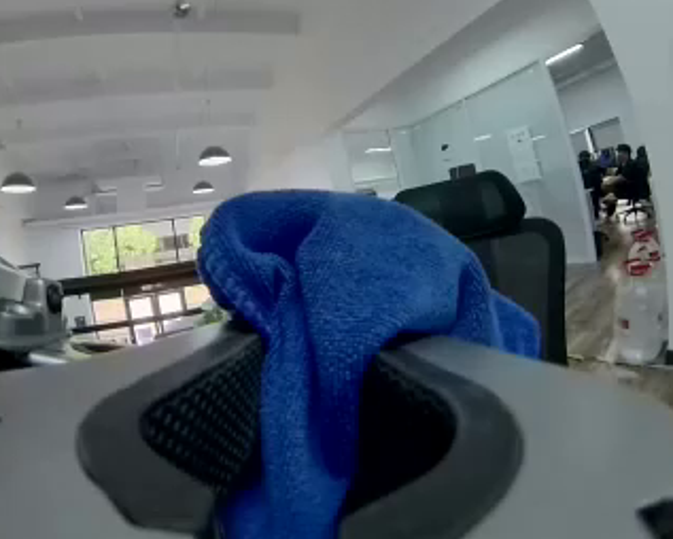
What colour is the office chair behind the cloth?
Black

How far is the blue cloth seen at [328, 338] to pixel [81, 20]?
443.4 cm

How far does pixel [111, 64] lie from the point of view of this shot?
304.3 cm

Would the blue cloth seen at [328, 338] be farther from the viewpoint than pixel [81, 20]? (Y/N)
N

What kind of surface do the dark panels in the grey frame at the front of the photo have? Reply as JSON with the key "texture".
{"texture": "mesh"}

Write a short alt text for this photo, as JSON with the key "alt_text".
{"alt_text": "A cloth draped in an office, with a black chair, hanging lamps and people in a room behind"}

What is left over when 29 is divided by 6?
The remainder is 5, because 6 times 4 is 24.

